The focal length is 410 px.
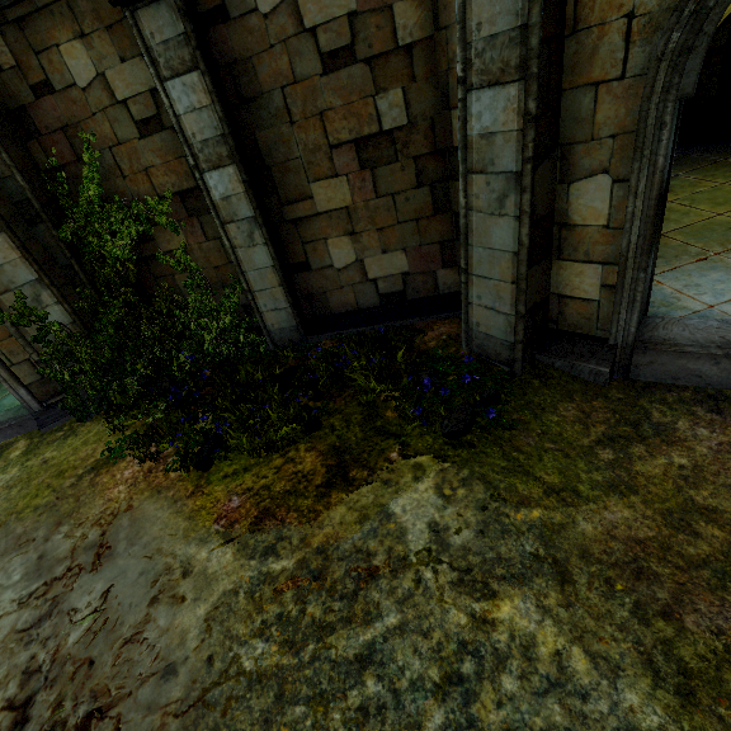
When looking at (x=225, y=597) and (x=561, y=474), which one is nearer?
(x=225, y=597)

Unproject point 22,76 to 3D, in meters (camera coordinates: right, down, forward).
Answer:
(-5.22, -4.38, 6.15)

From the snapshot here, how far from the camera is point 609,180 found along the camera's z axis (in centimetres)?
428

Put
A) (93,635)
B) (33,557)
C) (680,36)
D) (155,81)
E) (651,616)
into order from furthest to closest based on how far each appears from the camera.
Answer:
(155,81) → (33,557) → (93,635) → (680,36) → (651,616)

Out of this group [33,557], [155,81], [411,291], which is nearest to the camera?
[33,557]

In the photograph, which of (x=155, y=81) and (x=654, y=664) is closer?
(x=654, y=664)

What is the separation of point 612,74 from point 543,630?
4.87 meters

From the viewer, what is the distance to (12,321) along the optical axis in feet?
21.2

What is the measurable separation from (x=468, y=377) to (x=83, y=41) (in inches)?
284

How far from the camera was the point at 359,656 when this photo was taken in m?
3.19

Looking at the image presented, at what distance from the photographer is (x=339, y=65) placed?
557 cm

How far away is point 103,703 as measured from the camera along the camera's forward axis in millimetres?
3374

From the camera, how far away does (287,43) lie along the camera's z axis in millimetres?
5519

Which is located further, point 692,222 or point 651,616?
point 692,222

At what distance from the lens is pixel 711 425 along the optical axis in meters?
4.41

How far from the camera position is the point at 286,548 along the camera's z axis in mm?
4124

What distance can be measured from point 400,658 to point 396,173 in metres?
6.00

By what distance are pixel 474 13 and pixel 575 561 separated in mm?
5116

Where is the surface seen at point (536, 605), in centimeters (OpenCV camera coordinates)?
(137, 194, 327)

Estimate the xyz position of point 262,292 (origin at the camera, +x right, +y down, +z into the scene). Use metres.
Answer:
(-1.79, -1.25, 6.99)

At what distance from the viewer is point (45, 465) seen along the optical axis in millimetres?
6626

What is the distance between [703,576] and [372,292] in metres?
5.60

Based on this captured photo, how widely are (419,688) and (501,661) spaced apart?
0.64 meters
